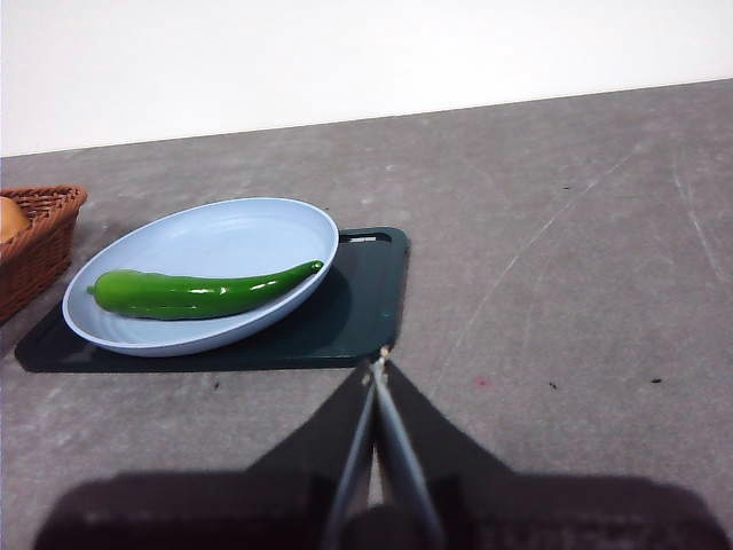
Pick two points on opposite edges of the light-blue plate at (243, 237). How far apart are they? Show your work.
Actual size ≈ 18.8 cm
Edge pixels: (66, 319), (337, 238)
Size in pixels = √((337 − 66)² + (319 − 238)²) = 283 px
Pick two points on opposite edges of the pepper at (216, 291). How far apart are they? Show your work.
Actual size ≈ 13.7 cm
Edge pixels: (94, 297), (293, 288)
Size in pixels = √((293 − 94)² + (297 − 288)²) = 199 px
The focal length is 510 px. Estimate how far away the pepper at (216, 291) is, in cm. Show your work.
Depth = focal length × actual size ÷ size in pixels = 510 × 13.7 ÷ 199 = 35.1 cm
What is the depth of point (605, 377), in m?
0.277
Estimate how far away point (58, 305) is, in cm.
40.5
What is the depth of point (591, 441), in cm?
24.6
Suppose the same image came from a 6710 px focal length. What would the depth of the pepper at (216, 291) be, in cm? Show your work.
Depth = focal length × actual size ÷ size in pixels = 6710 × 13.7 ÷ 199 = 461.9 cm
